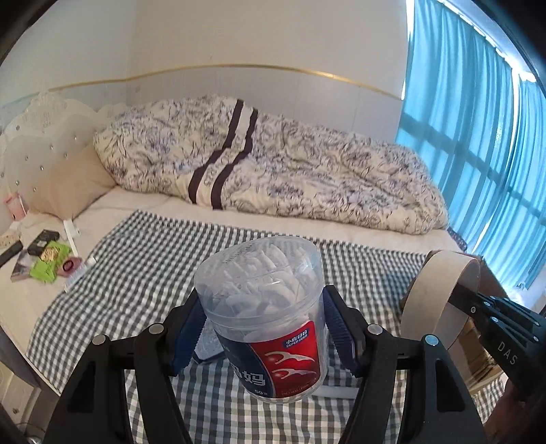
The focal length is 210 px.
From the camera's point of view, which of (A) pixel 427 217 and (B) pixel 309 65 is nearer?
(A) pixel 427 217

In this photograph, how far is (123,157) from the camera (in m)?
0.68

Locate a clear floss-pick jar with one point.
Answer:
(266, 317)

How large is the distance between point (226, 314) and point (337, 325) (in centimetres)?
5.2

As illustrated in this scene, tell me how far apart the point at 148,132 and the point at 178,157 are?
19.9 centimetres

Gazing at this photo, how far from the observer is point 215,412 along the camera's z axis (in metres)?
0.21

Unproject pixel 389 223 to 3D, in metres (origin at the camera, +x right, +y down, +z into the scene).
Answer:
(0.425, -0.037, 0.628)

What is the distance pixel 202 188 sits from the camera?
2.201ft

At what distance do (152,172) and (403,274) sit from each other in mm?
891

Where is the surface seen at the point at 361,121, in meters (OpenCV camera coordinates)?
(0.632, -0.743, 1.131)

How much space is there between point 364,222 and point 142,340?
0.69 m

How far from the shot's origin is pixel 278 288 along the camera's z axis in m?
0.09

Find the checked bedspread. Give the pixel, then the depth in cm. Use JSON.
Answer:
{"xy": [143, 273], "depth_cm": 40.4}

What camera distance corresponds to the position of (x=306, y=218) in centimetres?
66.3

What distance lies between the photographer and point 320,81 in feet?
3.39

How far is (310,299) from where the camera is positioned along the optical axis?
92 mm

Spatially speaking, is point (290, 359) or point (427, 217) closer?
point (290, 359)

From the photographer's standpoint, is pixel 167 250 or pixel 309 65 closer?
pixel 167 250

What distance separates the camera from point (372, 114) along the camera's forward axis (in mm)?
1091
